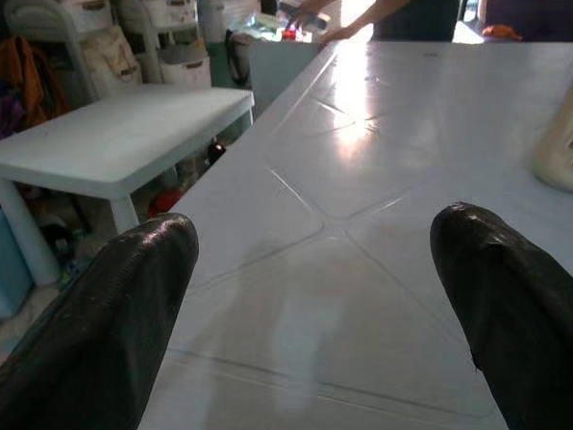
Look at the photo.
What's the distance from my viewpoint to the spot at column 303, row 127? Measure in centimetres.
I'd say 35.4 cm.
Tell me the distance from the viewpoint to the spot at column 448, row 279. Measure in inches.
It's about 3.6 in away.
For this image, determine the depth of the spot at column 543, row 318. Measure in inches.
Looks like 2.4 in.
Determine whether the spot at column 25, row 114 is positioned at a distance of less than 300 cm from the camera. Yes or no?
yes
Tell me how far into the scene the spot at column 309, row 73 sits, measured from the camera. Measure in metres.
Roughly 0.530 m from the viewpoint.
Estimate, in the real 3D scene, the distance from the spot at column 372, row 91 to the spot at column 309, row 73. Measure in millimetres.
Estimated: 118 mm.
